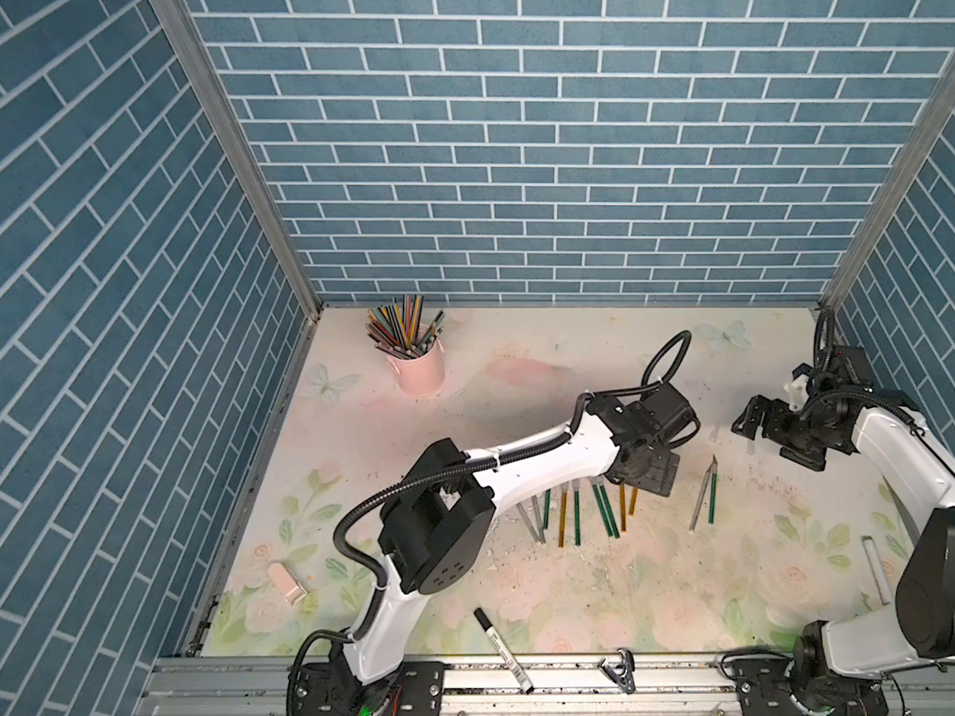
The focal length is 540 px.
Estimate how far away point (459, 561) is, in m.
0.510
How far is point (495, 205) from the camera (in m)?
1.075
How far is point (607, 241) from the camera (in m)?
1.137
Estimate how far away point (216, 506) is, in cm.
92.1
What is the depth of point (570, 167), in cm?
100.6
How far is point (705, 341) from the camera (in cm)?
117.8
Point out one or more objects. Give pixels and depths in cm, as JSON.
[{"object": "silver carving knife capped", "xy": [695, 516], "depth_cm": 91.9}, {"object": "pink eraser", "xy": [291, 589], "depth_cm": 81.5}, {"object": "pink metal pencil cup", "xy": [423, 374], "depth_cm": 102.4}, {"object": "coloured pencils bundle", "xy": [395, 326], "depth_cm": 100.0}]
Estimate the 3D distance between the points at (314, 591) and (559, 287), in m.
0.760
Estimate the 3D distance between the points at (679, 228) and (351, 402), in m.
0.745
